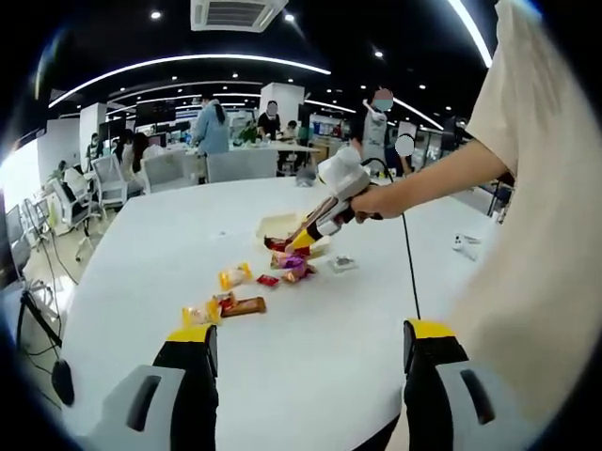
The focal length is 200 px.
Pick the nearer of the surface at (461, 260) and the surface at (282, 200).
(1) the surface at (461, 260)
(2) the surface at (282, 200)
=> 1
i need the depth for the surface at (410, 223)
(1) 51.3 centimetres
(2) 116.1 centimetres
(3) 174.6 centimetres
(4) 77.2 centimetres
=> 4
The surface at (388, 234) and the surface at (326, 213): which is further from the camera?
(1) the surface at (388, 234)
(2) the surface at (326, 213)
=> 1
closer to camera: the surface at (204, 207) or the surface at (196, 106)?
(1) the surface at (196, 106)
(2) the surface at (204, 207)
=> 2
In the actual world, the surface at (410, 223) is how far from the surface at (326, 213)?
(1) 59.8 centimetres
(2) 127.6 centimetres
(3) 40.9 centimetres
(4) 87.4 centimetres
=> 1
What distance is there between the surface at (204, 207) and the surface at (461, 260)?
(1) 164.7 centimetres
(2) 98.6 centimetres
=> 2
